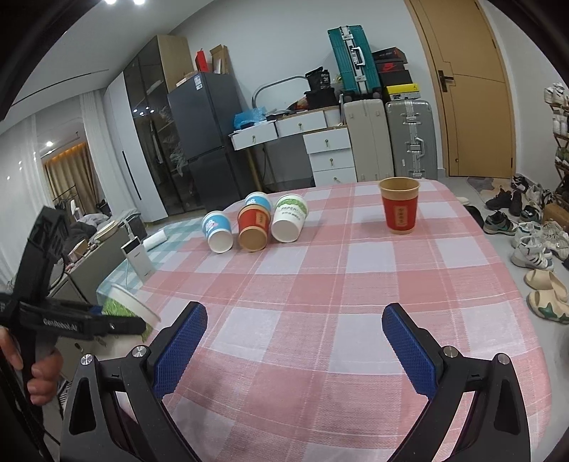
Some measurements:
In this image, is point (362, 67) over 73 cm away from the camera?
yes
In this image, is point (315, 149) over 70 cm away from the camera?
yes
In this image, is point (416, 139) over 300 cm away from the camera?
no
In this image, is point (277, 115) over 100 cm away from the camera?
yes
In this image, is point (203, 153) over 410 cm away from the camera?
no
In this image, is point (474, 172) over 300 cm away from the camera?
no
